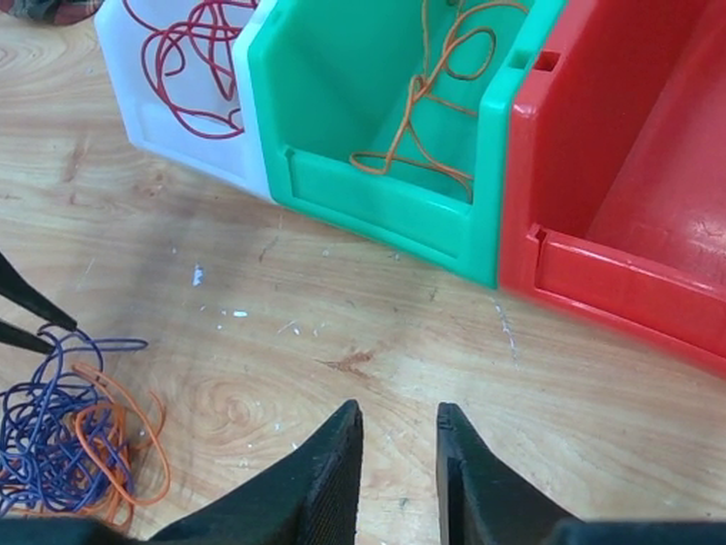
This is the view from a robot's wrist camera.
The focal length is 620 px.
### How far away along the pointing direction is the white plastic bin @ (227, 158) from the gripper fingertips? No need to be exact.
The white plastic bin @ (227, 158): 7 inches.

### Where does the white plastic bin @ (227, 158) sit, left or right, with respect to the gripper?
The answer is left.

